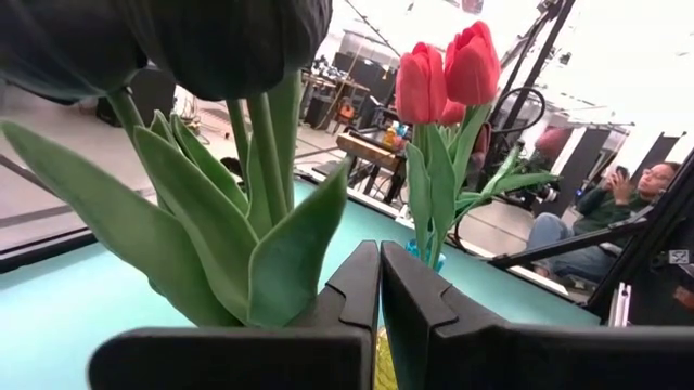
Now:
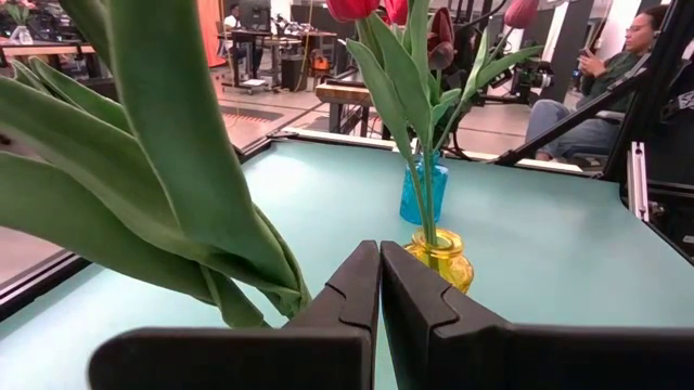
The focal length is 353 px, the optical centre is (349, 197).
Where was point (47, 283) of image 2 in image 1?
[38, 256]
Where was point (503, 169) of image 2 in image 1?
[495, 271]
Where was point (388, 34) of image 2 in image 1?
[442, 145]
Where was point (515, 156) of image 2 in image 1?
[509, 261]
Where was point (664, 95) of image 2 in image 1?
[657, 246]
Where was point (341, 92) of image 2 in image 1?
[359, 146]
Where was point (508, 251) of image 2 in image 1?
hidden
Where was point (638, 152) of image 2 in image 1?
[624, 293]
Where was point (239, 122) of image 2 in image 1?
hidden
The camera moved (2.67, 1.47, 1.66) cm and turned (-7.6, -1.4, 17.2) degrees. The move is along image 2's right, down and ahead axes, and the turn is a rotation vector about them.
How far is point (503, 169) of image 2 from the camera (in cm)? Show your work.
Match in image 1: (495, 271)
Lens distortion: small
With the camera's turn undone = (495, 271) rotated by (7.6, 1.4, -17.2) degrees = (512, 177)
Parallax in x = 512 - 503 = 9 px, too small to triangulate
Depth by eye ≈ 76.7 cm
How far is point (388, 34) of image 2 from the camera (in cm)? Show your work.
Match in image 1: (442, 145)
Lens distortion: small
With the camera's turn undone = (442, 145) rotated by (7.6, 1.4, -17.2) degrees = (427, 68)
Parallax in x = 427 - 388 = 39 px
Pixels from centre = 427 - 349 = 78 px
Depth = (focal length × move right - pixels from centre × move ahead) / parallax = (353 × 2.67 - 78 × 1.66) / 39 = (942.51 - 129.48) / 39 = 813.03 / 39 = 20.8 cm
